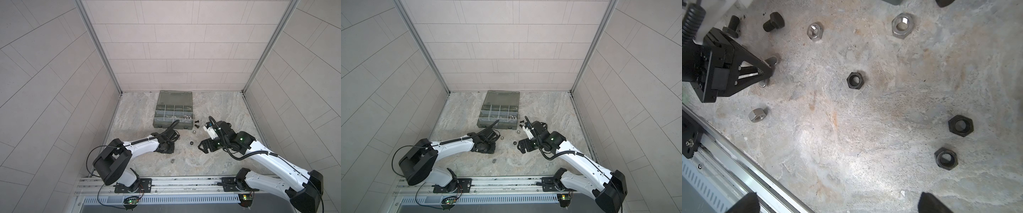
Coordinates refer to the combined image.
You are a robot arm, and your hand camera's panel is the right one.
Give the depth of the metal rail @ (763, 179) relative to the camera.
around 27 cm
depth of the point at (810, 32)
around 25 cm
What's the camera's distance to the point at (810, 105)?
around 25 cm
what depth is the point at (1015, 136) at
around 19 cm
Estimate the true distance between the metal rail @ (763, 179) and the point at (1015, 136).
around 35 cm
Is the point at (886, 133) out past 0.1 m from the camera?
yep
